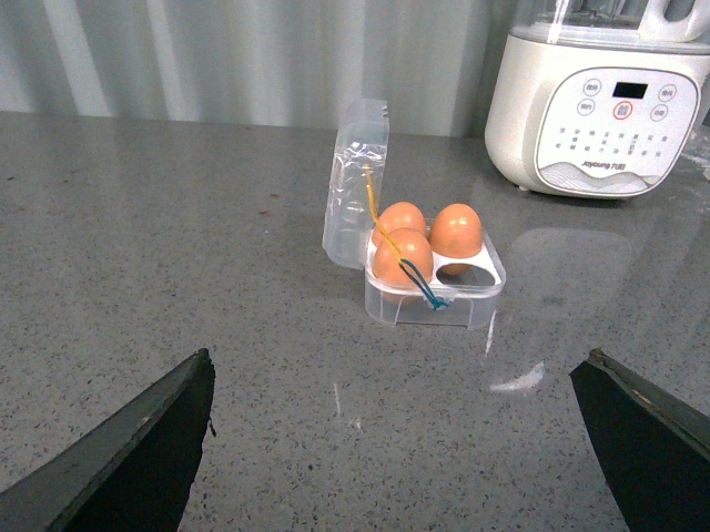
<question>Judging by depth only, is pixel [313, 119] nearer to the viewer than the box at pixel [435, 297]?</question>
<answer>no</answer>
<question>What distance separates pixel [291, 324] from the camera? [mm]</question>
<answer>roughly 316 millimetres</answer>
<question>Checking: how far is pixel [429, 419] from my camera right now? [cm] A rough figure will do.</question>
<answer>roughly 25 centimetres</answer>
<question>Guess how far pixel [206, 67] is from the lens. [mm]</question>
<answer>roughly 708 millimetres</answer>
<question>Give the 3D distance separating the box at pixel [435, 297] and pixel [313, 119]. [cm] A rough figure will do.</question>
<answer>roughly 54 centimetres</answer>
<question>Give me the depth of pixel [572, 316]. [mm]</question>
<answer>roughly 341 millimetres</answer>
